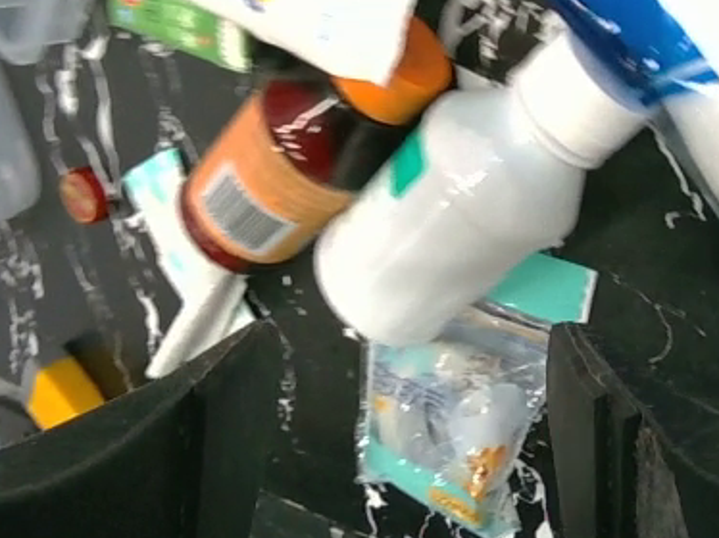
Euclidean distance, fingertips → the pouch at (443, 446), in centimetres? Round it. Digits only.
10
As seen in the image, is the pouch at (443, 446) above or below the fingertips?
below
